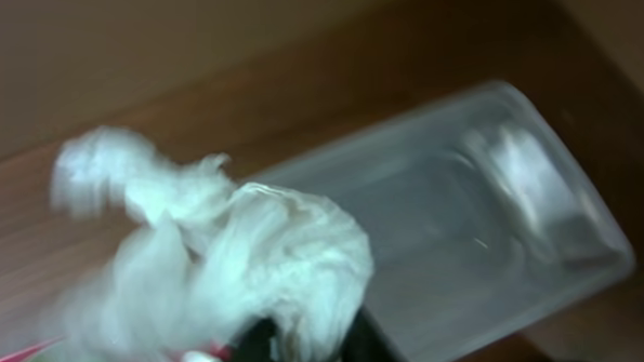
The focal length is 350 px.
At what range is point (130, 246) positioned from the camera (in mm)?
375

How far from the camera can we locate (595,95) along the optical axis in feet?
1.470

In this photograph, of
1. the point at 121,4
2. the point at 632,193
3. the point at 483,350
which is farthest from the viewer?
the point at 632,193

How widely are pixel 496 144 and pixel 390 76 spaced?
0.514ft

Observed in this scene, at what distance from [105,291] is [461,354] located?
0.369 m

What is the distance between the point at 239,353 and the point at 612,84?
56.9 centimetres

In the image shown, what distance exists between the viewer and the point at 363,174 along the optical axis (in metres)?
0.400

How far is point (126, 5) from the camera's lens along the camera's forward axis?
1.025 feet

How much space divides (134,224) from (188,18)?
229 mm

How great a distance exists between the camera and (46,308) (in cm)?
35.3

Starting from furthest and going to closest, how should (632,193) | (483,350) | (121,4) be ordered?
(632,193) → (483,350) → (121,4)

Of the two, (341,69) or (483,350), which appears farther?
(341,69)

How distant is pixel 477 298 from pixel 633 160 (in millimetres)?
259

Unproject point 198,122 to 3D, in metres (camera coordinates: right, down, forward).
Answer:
(-0.152, -0.072, 0.426)

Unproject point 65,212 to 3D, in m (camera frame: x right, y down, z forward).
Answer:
(-0.291, 0.035, 0.386)

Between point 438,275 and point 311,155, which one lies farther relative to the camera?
point 311,155

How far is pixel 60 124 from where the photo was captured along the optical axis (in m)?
0.401

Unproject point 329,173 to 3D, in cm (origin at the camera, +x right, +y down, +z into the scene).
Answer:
(0.8, -0.8, 36.3)

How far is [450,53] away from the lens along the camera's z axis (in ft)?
1.526

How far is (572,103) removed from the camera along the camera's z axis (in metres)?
0.444

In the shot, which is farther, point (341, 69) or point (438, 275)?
point (341, 69)

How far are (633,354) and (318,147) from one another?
0.382m

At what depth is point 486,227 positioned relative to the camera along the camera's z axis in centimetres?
38.7
